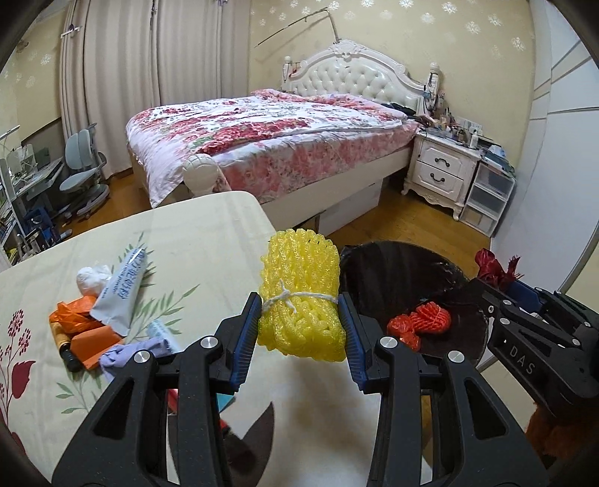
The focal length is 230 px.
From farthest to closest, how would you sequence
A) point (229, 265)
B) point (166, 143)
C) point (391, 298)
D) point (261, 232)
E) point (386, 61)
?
1. point (386, 61)
2. point (166, 143)
3. point (391, 298)
4. point (261, 232)
5. point (229, 265)

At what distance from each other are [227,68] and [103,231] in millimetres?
3162

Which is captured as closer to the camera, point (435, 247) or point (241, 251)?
point (241, 251)

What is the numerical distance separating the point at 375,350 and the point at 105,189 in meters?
2.633

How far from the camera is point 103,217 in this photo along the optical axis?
57.78 inches

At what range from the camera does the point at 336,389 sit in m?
0.149

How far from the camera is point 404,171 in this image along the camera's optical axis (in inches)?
70.83

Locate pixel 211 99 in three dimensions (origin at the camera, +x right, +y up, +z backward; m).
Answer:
(-1.163, 1.864, -2.438)

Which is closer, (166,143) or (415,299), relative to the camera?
(415,299)

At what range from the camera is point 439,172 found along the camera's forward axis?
1476mm

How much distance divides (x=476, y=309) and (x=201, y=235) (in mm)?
425

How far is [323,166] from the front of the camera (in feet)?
2.997

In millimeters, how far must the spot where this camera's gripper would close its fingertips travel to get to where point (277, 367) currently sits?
71

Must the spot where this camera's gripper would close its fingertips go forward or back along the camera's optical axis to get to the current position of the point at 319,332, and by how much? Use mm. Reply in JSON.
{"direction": "back", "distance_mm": 40}

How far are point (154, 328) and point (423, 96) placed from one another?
7.427ft

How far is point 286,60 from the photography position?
2.324 metres

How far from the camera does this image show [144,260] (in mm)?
209

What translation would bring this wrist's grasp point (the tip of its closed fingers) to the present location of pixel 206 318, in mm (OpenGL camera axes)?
(-84, -34, -57)

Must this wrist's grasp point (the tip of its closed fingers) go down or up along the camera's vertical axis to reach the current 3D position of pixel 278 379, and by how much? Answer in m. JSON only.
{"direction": "down", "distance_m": 0.069}

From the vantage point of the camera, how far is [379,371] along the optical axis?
65mm

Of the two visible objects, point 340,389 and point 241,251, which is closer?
point 340,389

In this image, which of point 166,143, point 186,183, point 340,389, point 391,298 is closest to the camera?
point 340,389

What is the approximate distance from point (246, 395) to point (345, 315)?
10.9 cm

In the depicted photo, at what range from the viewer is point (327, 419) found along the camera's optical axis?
12.9cm

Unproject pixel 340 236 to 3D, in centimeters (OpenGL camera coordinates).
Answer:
(23.0, 3.0, -133.5)

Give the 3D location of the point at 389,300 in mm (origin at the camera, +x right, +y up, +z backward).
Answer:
(163, -106, -390)
